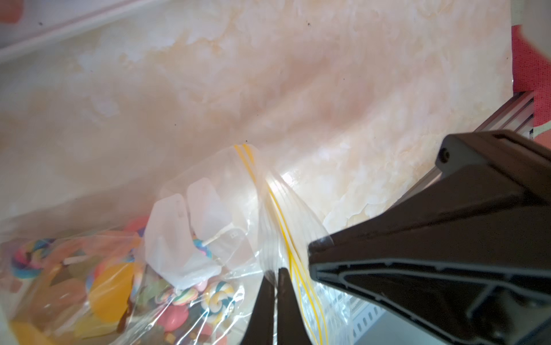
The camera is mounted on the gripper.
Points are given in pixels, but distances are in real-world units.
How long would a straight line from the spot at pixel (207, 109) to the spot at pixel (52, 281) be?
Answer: Around 5.3 in.
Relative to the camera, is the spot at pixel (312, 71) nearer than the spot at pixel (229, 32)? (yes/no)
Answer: No.
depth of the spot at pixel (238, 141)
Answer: 6.6 in, roughly.
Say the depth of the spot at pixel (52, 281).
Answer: I'd say 4.2 in.
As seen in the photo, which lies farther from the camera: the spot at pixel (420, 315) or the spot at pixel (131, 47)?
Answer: The spot at pixel (131, 47) lies farther out.
